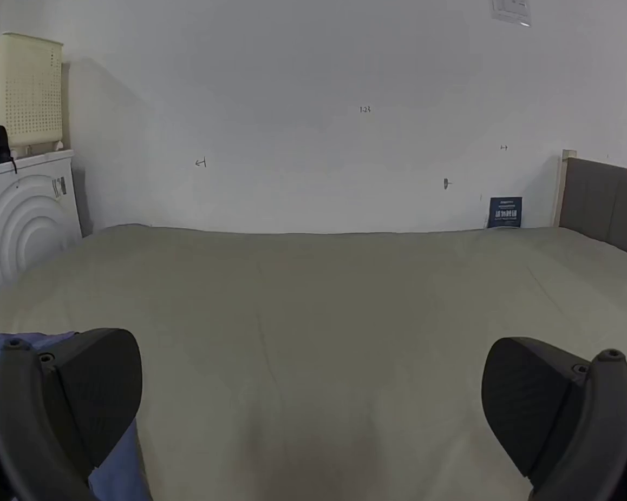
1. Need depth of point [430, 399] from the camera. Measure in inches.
16.4 inches
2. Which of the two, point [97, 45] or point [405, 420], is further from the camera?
Point [97, 45]
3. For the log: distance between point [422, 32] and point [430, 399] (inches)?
46.2 inches
